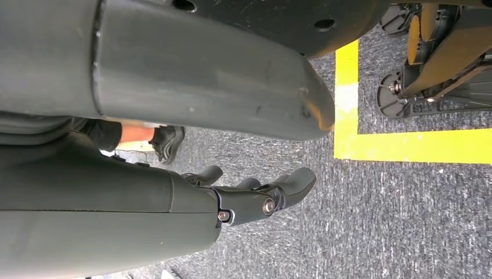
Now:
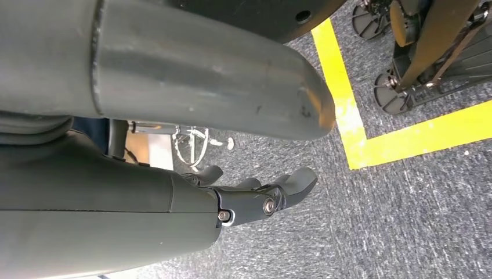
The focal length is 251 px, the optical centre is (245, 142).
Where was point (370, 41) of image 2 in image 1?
[390, 36]
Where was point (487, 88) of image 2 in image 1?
[482, 116]
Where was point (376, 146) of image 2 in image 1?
[363, 143]
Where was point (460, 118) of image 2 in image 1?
[448, 138]
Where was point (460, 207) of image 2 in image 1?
[418, 216]
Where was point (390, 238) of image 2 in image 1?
[350, 226]
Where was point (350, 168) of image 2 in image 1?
[334, 156]
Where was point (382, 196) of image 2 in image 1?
[355, 189]
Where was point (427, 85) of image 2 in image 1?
[428, 100]
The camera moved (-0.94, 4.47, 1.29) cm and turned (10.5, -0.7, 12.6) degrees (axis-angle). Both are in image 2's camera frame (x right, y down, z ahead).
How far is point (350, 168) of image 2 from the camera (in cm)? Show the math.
Same point in image 1: (334, 156)
Lens distortion: small
Corrected for the turn = (334, 156) rotated by (-10.5, 0.7, -12.6) degrees = (345, 182)
Shift in y = 182 - 168 = 14 px
Pixels from centre = 182 - 142 = 40 px
Depth = (focal length · move down - pixels from centre · move ahead) / shift = (251 · 4.47 - 40 · 1.29) / 14 = (1121.97 - 51.6) / 14 = 1070.37 / 14 = 76.5 cm
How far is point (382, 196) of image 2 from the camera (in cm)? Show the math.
Same point in image 1: (355, 189)
Lens distortion: small
Corrected for the turn = (355, 189) rotated by (-10.5, 0.7, -12.6) degrees = (377, 211)
Shift in y = 211 - 196 = 15 px
Pixels from centre = 211 - 142 = 69 px
Depth = (focal length · move down - pixels from centre · move ahead) / shift = (251 · 4.47 - 69 · 1.29) / 15 = (1121.97 - 89.01) / 15 = 1032.96 / 15 = 68.9 cm
